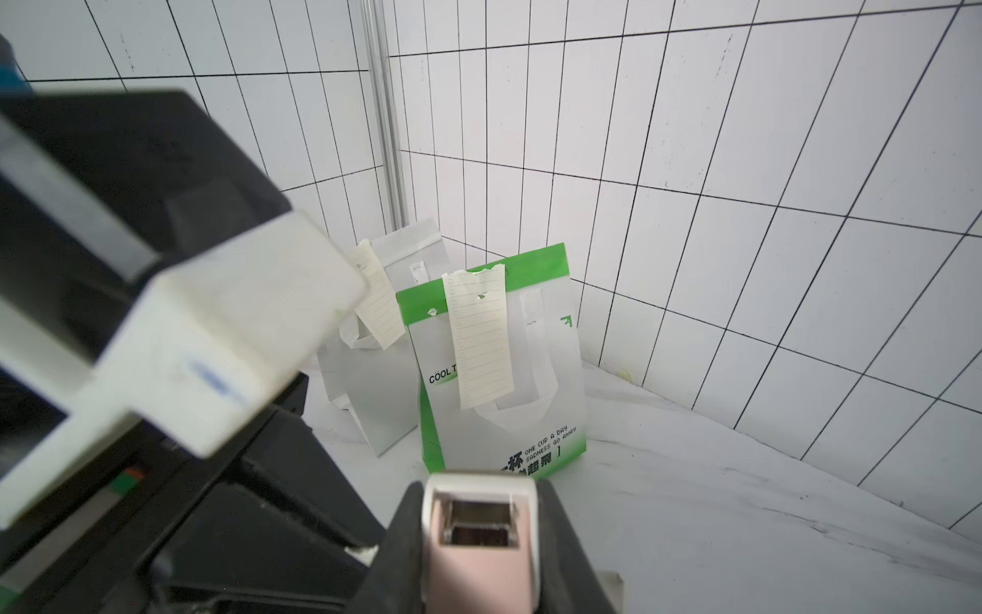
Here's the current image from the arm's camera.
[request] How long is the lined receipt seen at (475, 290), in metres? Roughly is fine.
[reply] 0.13 m
